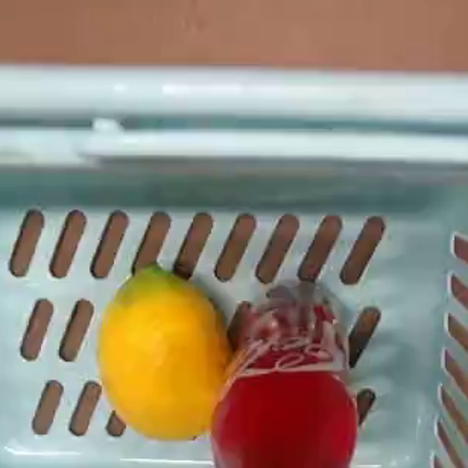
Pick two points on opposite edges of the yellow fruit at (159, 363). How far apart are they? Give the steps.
Physical span ≈ 7.5 cm
Opposite edges: (135, 431), (188, 282)
Span in the image = √((188 - 135)² + (431 - 282)²) = 158 px
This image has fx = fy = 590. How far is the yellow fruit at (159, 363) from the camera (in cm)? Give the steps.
Depth = focal length · physical span / span in the image = 590 · 7.5 / 158 = 28.0 cm
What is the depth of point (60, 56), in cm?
28.0
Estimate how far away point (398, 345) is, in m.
0.315
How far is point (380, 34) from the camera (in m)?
0.273
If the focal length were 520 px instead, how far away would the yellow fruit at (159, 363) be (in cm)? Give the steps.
Depth = focal length · physical span / span in the image = 520 · 7.5 / 158 = 24.7 cm
